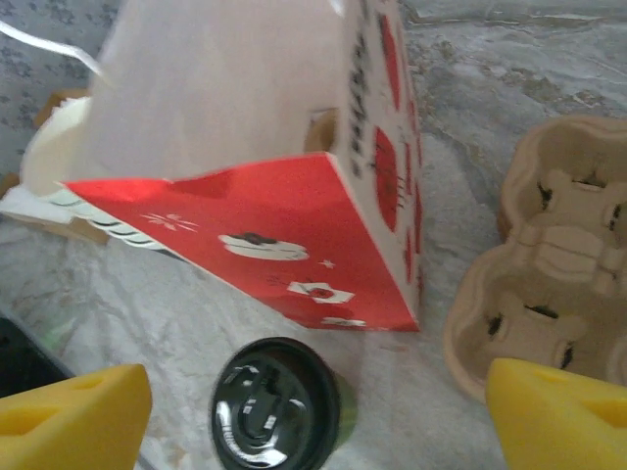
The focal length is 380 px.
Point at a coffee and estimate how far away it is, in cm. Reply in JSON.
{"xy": [274, 405], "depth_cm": 22.3}
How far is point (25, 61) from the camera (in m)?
0.615
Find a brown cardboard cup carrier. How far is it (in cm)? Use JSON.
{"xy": [549, 263], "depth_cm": 24.3}
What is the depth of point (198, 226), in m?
0.160
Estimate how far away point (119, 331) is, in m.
0.444
